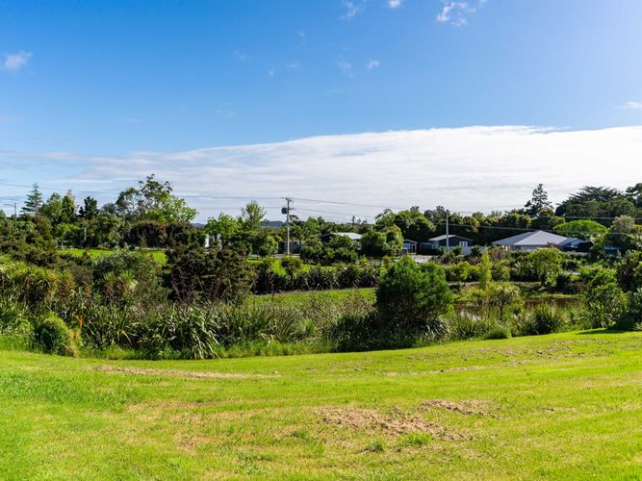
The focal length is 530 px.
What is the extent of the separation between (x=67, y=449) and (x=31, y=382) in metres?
3.35

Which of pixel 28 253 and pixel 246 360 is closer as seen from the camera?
pixel 246 360

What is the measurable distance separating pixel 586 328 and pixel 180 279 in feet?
49.9

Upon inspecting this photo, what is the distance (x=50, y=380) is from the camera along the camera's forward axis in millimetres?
8691

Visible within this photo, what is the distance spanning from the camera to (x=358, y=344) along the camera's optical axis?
1524 centimetres

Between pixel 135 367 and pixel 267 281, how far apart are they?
24774 mm

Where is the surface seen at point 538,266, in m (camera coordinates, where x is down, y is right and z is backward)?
(2.19, 17.99, -44.20)

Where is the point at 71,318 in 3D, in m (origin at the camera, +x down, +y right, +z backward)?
(2.16, -6.86, -14.71)

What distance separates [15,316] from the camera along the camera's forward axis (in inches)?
569

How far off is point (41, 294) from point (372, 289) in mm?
23959

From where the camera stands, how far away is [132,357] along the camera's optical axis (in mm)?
13324

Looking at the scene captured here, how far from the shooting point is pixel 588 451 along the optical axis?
5407 mm

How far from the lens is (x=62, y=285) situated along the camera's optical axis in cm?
1687

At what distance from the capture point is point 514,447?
564 centimetres

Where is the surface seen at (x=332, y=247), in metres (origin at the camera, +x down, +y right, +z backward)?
(0.78, 1.24, -57.37)

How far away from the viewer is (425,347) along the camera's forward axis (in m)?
15.0

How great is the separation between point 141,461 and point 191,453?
0.52 m

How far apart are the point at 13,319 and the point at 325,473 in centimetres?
1224

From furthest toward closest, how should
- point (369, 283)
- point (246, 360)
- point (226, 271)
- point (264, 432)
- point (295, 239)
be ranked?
point (295, 239)
point (369, 283)
point (226, 271)
point (246, 360)
point (264, 432)

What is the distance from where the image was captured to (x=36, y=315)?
48.7ft

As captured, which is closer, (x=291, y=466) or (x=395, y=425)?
(x=291, y=466)

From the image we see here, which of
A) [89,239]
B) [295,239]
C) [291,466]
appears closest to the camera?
[291,466]

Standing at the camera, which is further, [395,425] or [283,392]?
[283,392]
